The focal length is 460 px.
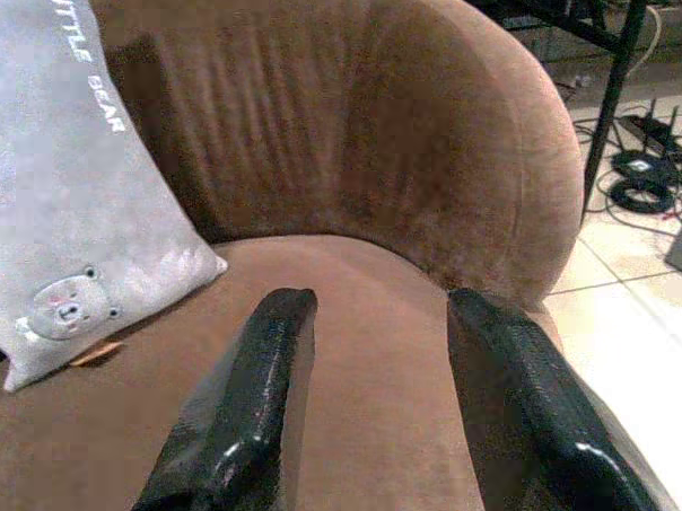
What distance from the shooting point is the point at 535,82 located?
0.498 metres

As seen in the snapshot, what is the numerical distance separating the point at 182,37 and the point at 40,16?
0.614 feet

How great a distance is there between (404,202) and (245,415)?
56.3cm

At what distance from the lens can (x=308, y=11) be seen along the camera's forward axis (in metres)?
0.610

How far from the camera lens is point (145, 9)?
0.607 metres

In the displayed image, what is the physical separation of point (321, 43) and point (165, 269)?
1.167 ft

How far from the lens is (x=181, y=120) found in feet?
2.085

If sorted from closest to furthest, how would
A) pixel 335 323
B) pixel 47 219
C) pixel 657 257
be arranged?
1. pixel 47 219
2. pixel 335 323
3. pixel 657 257

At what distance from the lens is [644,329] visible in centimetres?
99.5

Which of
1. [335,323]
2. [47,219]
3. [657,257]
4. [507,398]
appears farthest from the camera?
[657,257]

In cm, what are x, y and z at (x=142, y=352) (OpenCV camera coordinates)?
(-22.9, 11.3, 52.8)

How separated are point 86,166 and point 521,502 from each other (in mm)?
533

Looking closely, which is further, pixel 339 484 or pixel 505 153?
pixel 505 153

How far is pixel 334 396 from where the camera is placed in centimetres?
47.2

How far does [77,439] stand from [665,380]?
1.014 metres

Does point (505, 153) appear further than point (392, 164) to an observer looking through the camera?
No

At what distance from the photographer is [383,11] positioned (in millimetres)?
586

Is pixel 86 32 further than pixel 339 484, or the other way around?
pixel 86 32

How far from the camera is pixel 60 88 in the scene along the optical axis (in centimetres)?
47.0

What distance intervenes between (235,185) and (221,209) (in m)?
0.043

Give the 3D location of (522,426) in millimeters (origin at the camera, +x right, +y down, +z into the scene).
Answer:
(25, 24, 62)

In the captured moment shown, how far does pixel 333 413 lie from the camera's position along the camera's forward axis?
458 mm

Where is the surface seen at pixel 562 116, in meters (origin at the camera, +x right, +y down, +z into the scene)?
(0.236, -0.147, 0.487)
